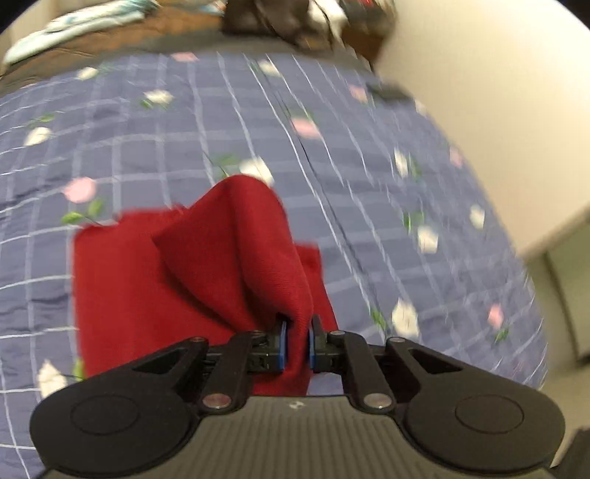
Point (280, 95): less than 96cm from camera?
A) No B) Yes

B

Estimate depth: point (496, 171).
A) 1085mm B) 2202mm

A

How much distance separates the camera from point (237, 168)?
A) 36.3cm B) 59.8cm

A

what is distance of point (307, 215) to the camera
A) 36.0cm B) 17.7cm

A

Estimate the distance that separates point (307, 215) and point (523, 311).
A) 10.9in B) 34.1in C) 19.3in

C

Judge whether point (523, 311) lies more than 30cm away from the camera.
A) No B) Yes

B

